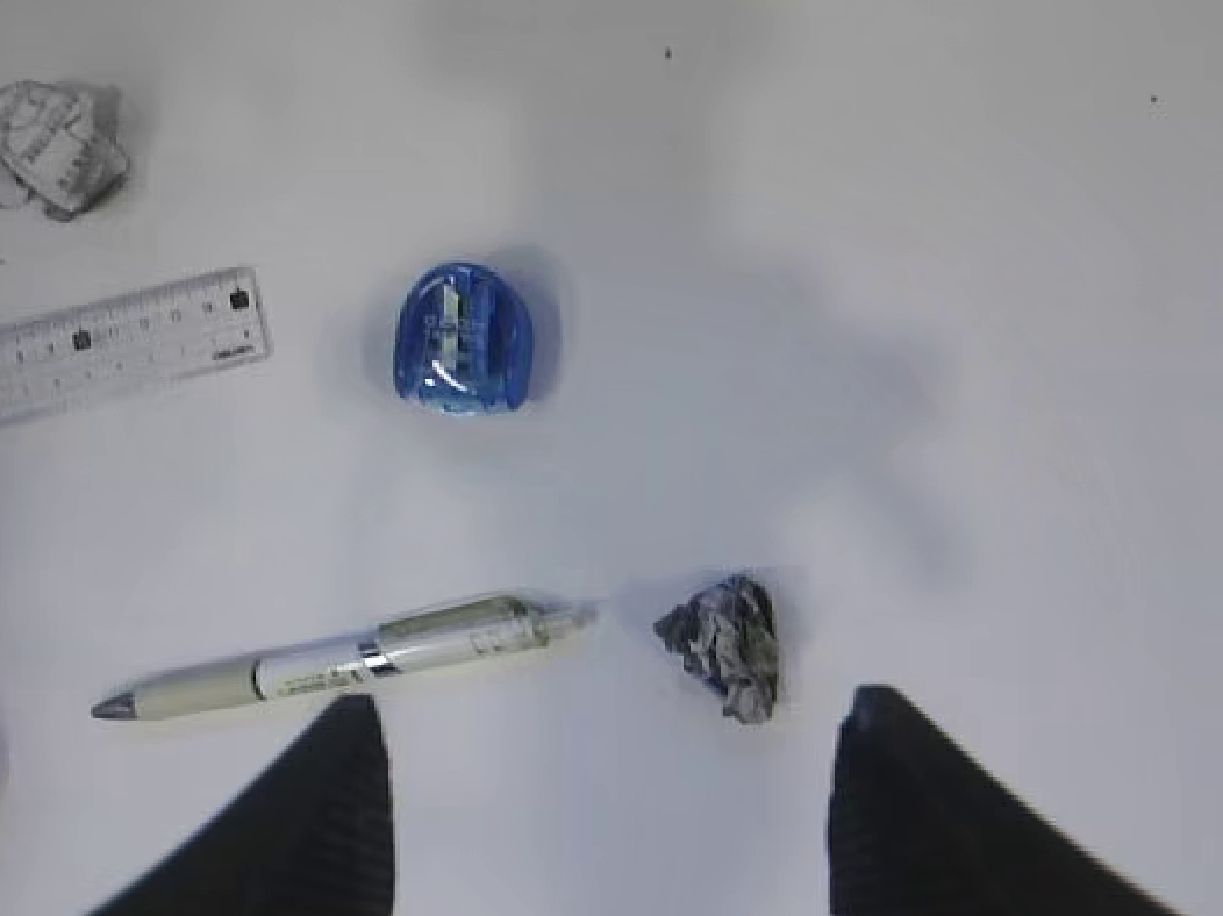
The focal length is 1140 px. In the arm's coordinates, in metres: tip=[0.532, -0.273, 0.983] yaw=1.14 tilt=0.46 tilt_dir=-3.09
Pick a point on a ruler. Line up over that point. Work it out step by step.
Ruler: at (68, 359)
Where the gripper would land: (747, 563)
Gap right in the image ~ -0.203 m
Gap up in the image ~ 0.059 m
Image right, in the arm's axes = (cos(yaw), sin(yaw)) = (cos(1.14), sin(1.14)) = (0.418, 0.909)
Image up, in the arm's axes = (-sin(yaw), cos(yaw)) = (-0.909, 0.418)
Move = gap right * image right + gap up * image up = -0.203 * (0.418, 0.909) + 0.059 * (-0.909, 0.418) = (-0.138, -0.160) m
New position = tip + move = (0.532, -0.273) + (-0.138, -0.160) = (0.394, -0.433) m
Distance to move = sqrt((-0.138)**2 + (-0.160)**2) = 0.211 m
Lined up already (within 0.02 m)? 0.211 >= 0.02, so no
